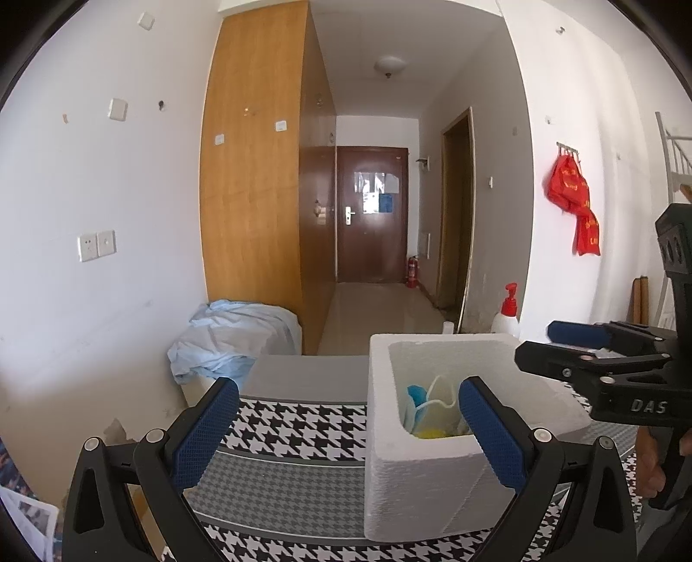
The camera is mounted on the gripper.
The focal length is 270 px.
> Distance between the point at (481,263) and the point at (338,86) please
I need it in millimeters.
It comes to 2423 mm.
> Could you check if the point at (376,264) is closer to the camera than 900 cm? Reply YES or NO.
YES
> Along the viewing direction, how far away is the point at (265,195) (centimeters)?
125 cm from the camera.
